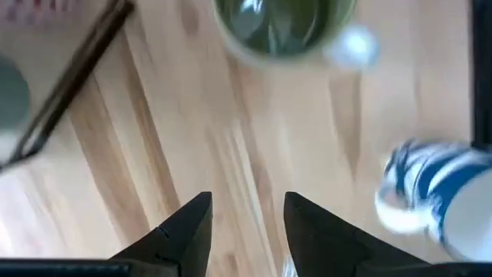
### Left/right offset of the blue mug at <437, 194> with respect to the end effector?
[A] 13.8 cm right
[B] 13.8 cm left
A

### Would moving the gripper 5.4 cm in its pointing direction leave it still before the blue mug at <437, 194>?
[A] No
[B] Yes
B

